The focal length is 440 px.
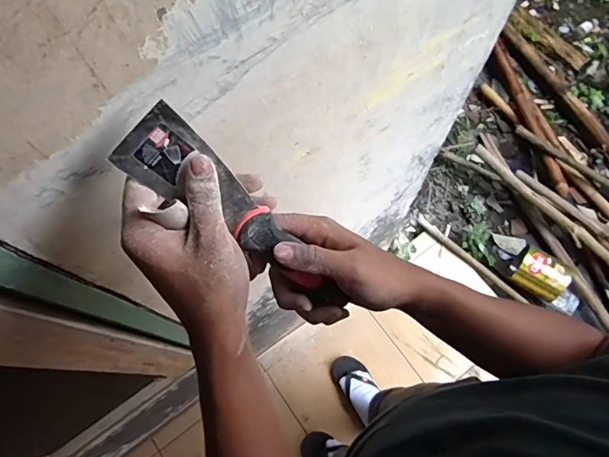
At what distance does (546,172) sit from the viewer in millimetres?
1730

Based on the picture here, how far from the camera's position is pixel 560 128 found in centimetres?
191.1

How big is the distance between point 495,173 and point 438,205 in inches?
10.62

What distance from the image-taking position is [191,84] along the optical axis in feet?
0.987

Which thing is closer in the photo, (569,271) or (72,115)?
(72,115)

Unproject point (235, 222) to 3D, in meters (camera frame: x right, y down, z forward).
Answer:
(-0.047, -0.005, 0.310)

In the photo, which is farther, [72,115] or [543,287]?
[543,287]

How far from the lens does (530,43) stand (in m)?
2.039

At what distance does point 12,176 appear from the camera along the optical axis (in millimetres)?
271

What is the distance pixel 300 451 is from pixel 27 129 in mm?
1397

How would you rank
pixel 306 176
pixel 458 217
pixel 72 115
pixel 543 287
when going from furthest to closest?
pixel 458 217 → pixel 543 287 → pixel 306 176 → pixel 72 115

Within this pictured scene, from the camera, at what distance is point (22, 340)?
1.444 feet

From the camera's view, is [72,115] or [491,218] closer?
[72,115]

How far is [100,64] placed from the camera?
0.247 meters

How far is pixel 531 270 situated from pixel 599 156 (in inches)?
27.31

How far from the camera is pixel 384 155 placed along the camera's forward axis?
66.2 cm

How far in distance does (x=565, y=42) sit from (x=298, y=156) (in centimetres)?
215.3

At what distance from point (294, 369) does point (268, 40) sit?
1.320 meters

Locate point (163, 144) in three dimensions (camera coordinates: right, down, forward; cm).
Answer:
(-8.7, -5.2, 27.8)

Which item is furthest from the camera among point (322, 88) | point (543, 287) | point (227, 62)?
point (543, 287)

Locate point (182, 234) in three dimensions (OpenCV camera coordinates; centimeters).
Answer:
(-7.7, 0.4, 28.2)

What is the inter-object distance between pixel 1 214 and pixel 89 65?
121 mm

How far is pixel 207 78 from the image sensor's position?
305 millimetres
